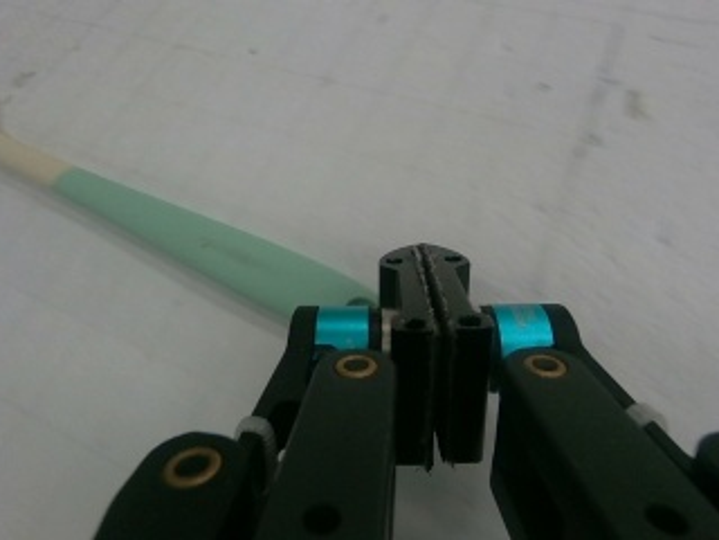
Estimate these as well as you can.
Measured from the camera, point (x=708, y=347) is 10.2 centimeters away.
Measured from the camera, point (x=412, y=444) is 7.6 centimeters away.
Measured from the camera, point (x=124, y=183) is 14.4 centimeters away.
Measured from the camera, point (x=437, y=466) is 9.0 centimeters away.
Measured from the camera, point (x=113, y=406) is 11.3 centimeters away.
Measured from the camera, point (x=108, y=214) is 13.7 centimeters away.
